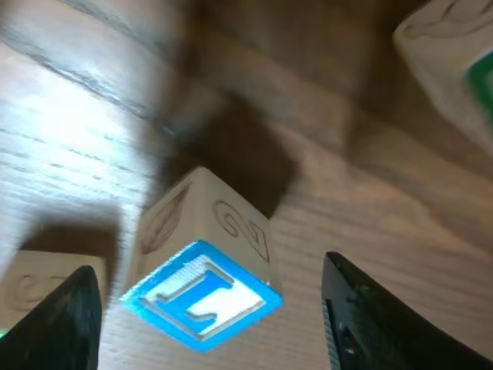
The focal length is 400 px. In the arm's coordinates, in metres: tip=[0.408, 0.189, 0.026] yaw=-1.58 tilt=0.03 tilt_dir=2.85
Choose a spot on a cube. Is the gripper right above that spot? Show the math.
Cube: pixel (204, 277)
Going straight down, the gripper lands at: (197, 286)
Error right in the picture ≈ 0.002 m
Error up in the picture ≈ 0.003 m
Picture right, in the arm's axes = (cos(yaw), sin(yaw)) = (cos(-1.58), sin(-1.58)) = (-0.009, -1.000)
Picture up, in the arm's axes = (-sin(yaw), cos(yaw)) = (1.000, -0.009)
Move = error right × picture right + error up × picture up = 0.002 × (-0.009, -1.000) + 0.003 × (1.000, -0.009) = (0.003, -0.002) m
Goal = tip + move = (0.408, 0.189) + (0.003, -0.002) = (0.411, 0.187) m
Distance to move = √(0.003² + (-0.002)²) = 0.004 m
Lined up (within 0.02 m)? 0.004 < 0.02, so yes
